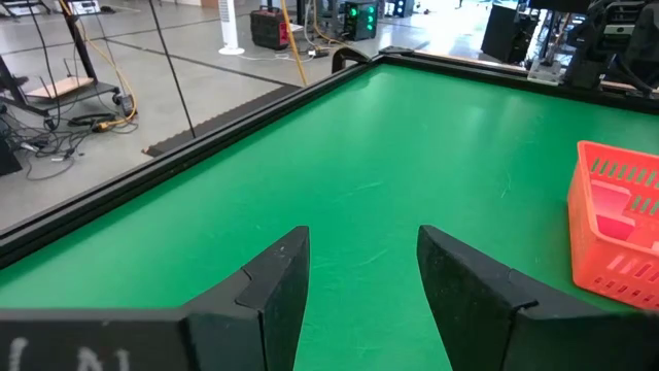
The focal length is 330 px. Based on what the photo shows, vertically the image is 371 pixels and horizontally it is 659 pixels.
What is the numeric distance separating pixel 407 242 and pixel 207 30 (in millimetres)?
5348

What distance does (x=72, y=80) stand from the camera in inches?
96.81

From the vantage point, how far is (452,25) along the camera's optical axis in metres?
5.082

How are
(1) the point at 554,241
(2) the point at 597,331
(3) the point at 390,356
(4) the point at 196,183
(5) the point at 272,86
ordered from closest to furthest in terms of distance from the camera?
(2) the point at 597,331 → (3) the point at 390,356 → (1) the point at 554,241 → (4) the point at 196,183 → (5) the point at 272,86

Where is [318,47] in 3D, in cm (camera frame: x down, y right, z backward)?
(-171.0, -16.5, -404.1)

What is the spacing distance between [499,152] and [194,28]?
214.63 inches

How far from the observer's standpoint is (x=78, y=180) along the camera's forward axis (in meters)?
1.655

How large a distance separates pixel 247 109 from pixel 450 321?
8.511 feet

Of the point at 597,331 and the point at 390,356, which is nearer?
the point at 597,331

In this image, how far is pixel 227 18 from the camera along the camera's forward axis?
3.828m

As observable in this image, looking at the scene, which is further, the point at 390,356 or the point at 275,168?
the point at 275,168

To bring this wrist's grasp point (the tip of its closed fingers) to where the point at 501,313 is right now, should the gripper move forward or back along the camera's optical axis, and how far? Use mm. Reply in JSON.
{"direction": "back", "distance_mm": 48}

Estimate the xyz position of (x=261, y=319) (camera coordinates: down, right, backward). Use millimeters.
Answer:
(23, -13, -58)

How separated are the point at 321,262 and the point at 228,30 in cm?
425.8

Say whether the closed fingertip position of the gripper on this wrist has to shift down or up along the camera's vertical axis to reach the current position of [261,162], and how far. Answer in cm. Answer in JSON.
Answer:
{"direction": "up", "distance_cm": 4.8}

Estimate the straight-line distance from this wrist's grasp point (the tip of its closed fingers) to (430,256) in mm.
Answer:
24

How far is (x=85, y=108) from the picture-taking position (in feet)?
7.552

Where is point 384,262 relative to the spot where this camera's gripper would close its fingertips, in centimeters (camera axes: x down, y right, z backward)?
(3.7, 3.0, -14.6)

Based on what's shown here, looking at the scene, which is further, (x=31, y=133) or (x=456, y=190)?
(x=31, y=133)

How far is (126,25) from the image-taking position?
4.532 metres

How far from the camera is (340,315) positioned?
217 mm

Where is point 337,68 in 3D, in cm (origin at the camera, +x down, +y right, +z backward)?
(-24.6, 1.0, -68.3)

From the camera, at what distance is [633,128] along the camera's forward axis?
0.472m

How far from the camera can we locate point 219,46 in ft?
13.249

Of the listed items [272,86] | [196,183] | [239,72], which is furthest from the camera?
[239,72]

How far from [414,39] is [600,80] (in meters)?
4.383

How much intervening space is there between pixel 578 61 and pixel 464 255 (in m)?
0.639
